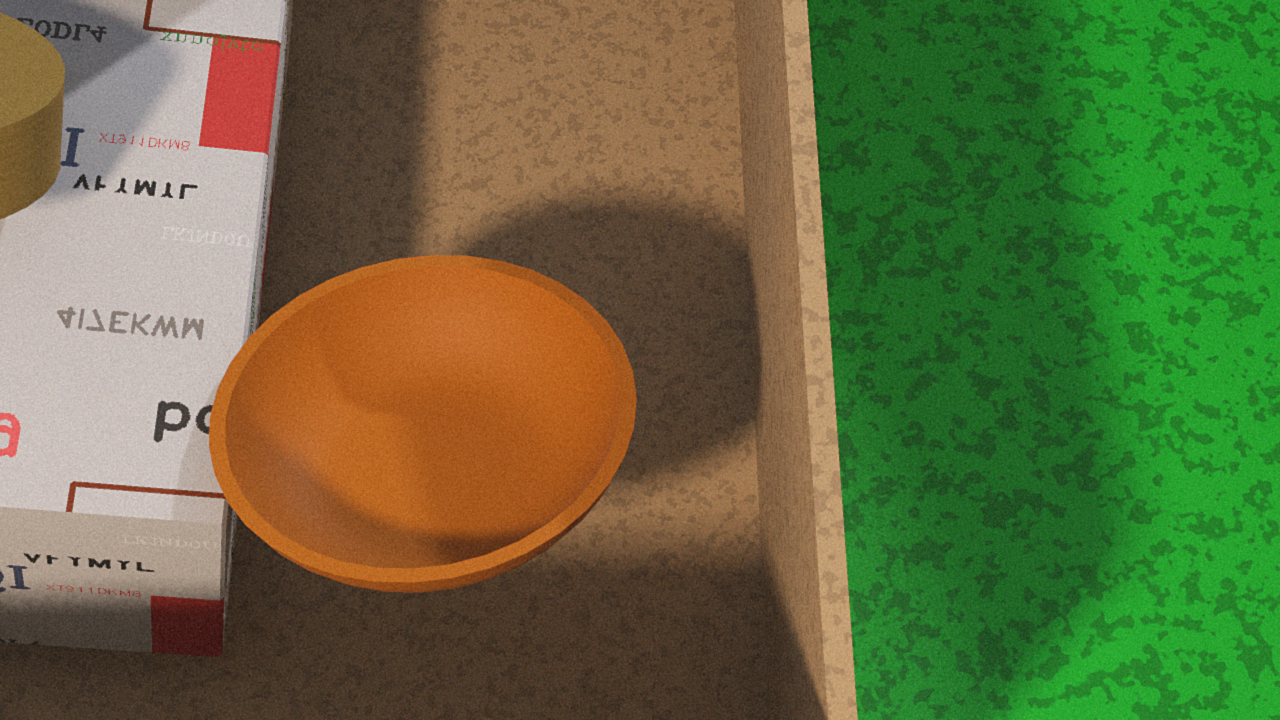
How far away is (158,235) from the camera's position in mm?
435

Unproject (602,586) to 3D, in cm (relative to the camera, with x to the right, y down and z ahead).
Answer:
(-0.8, 4.9, 47.4)

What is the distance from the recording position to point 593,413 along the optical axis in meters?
0.42

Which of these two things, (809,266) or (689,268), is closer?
(809,266)

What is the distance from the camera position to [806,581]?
369 millimetres

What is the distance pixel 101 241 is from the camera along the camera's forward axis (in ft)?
1.42

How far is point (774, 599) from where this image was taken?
44.1 centimetres

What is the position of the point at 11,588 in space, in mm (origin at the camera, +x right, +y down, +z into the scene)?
(-121, 44, 425)

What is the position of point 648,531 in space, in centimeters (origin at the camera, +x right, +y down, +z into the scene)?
(0.2, 3.7, 48.1)

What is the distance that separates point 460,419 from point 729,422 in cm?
8.5

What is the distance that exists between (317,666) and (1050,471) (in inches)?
6.57

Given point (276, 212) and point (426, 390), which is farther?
point (276, 212)

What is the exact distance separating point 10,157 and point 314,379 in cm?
7.2

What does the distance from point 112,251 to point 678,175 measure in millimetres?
151

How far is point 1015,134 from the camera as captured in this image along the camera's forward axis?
54.0 cm

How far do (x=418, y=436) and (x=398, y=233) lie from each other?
10.4cm

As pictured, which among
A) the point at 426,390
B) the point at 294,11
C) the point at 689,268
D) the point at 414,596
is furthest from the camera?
the point at 294,11

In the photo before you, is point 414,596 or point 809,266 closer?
point 809,266

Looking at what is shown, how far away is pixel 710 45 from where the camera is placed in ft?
1.80

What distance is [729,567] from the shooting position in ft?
1.56

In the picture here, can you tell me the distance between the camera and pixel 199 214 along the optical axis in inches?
17.31

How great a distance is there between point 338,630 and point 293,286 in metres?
0.09

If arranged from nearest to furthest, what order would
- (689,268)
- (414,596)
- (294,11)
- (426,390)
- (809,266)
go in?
(809,266) < (426,390) < (414,596) < (689,268) < (294,11)
